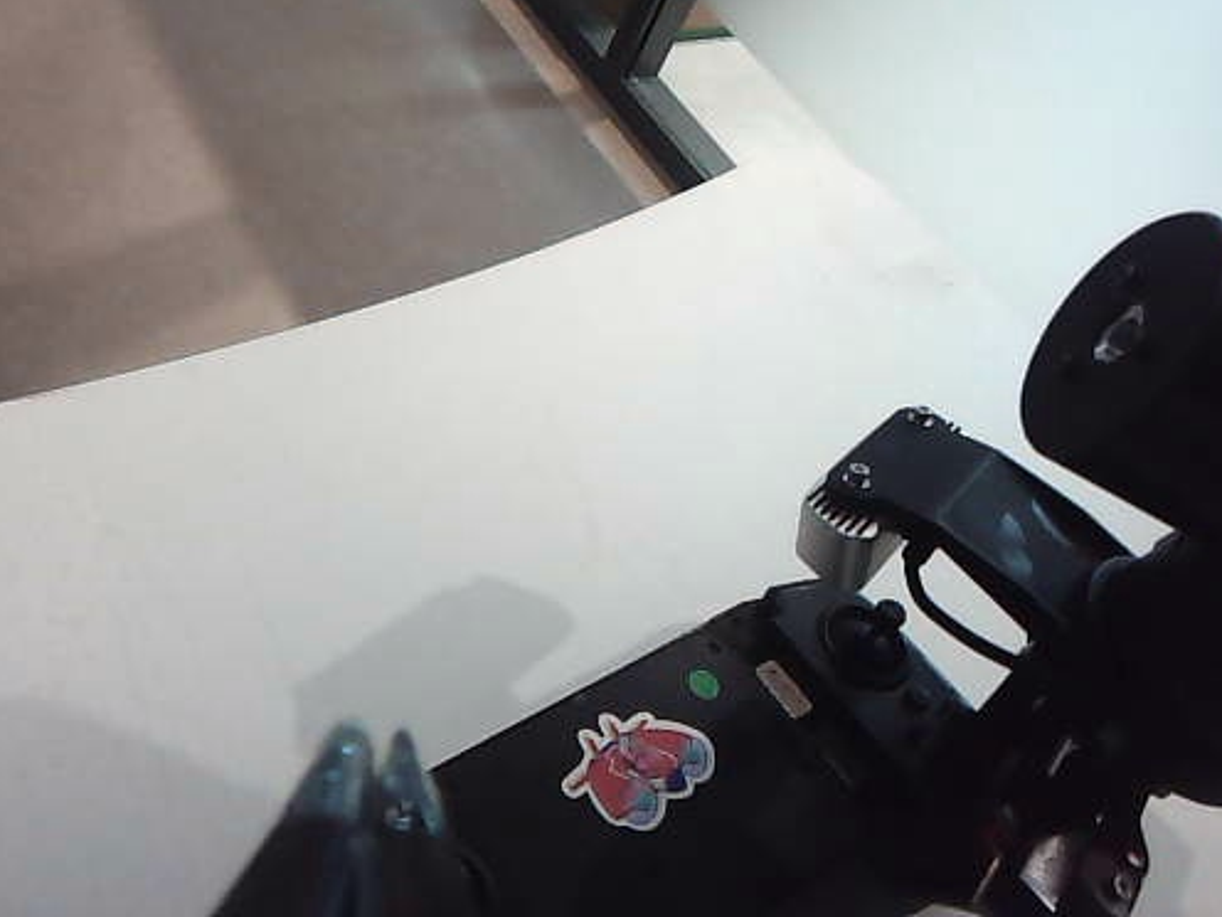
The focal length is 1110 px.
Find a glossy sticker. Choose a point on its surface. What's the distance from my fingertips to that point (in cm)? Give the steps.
Where the fingertips would meet: at (372, 777), depth ≈ 9.5 cm
Glossy sticker: at (644, 762), depth ≈ 33.9 cm
Forward = object depth − fingertip depth = 33.9 − 9.5 = 24.4 cm
Right of the fingertips ≈ 5.8 cm
Down from the fingertips ≈ 9.3 cm
Straight-line distance = √(forward² + right² + down²) = √(24.4² + 5.8² + 9.3²) = 26.7 cm
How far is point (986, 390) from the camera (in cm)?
54.2
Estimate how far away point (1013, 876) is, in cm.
26.8
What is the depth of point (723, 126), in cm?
189.7
